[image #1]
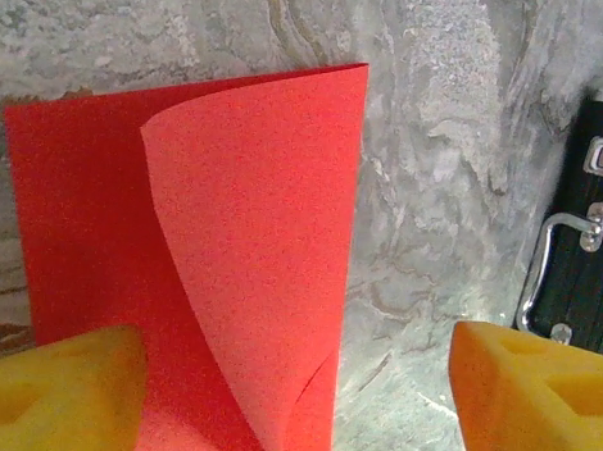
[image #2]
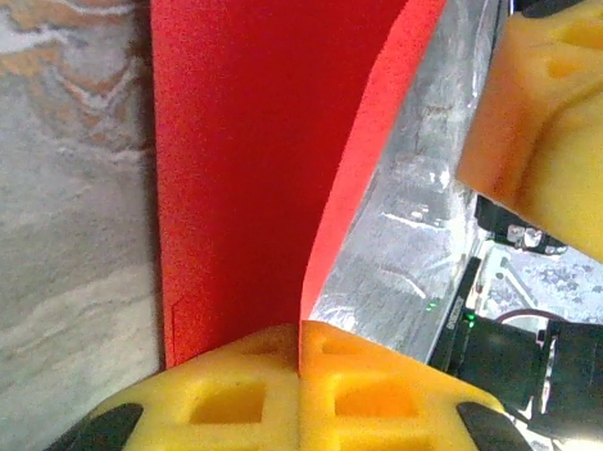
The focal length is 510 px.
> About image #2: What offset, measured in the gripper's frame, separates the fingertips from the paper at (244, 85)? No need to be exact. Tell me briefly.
7mm left, 53mm up and 8mm back in the hand's frame.
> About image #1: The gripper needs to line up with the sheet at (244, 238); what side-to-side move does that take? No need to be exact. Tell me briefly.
Close to 12mm left.
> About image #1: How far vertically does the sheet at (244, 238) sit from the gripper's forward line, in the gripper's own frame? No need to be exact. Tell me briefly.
About 2mm up.
